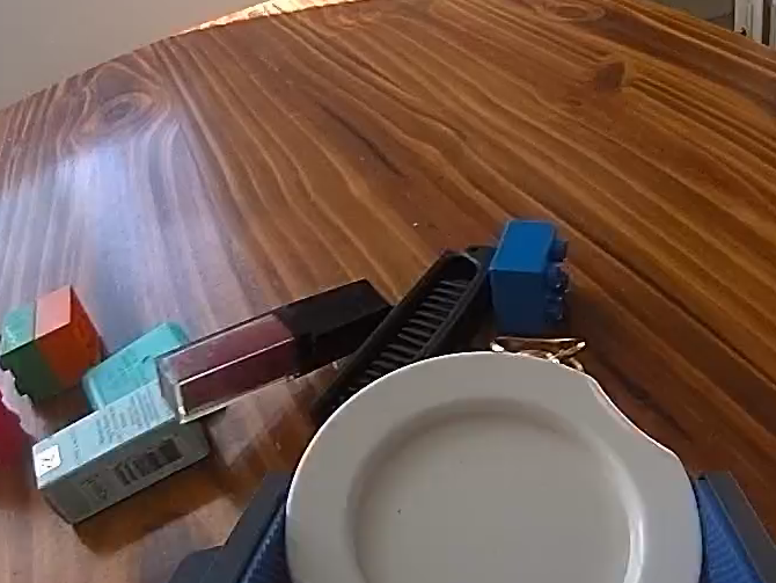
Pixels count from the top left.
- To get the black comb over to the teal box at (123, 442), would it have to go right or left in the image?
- Left.
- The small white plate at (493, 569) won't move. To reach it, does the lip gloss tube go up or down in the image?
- Down.
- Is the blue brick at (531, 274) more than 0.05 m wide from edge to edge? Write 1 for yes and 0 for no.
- 0
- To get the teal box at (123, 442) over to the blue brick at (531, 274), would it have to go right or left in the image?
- Right.
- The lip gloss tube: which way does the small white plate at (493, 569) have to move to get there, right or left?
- Left.
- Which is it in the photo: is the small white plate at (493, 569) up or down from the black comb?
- Down.
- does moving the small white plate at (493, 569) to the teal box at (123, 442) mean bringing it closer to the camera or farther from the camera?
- Farther.
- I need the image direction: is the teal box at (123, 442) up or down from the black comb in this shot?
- Down.
